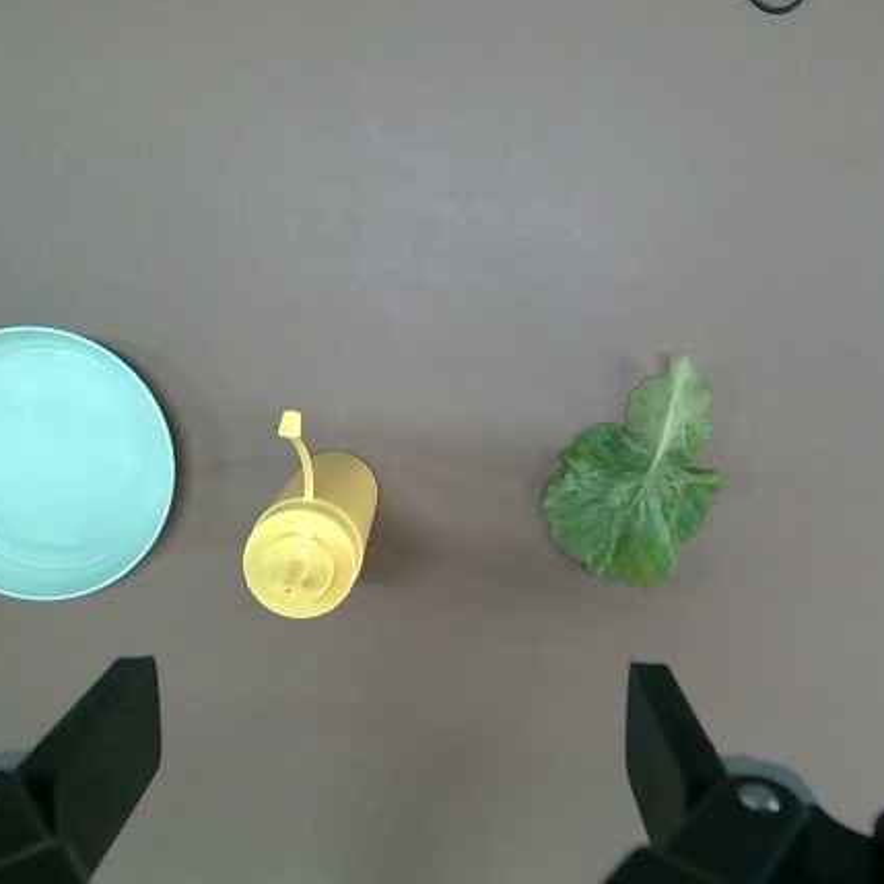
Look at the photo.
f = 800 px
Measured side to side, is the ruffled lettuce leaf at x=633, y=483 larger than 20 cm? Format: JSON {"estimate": false}
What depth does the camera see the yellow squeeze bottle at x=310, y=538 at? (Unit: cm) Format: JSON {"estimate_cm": 41.7}
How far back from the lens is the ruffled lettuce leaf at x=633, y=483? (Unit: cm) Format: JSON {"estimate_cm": 57.2}
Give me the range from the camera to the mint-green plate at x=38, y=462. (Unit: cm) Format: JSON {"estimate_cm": 58.1}
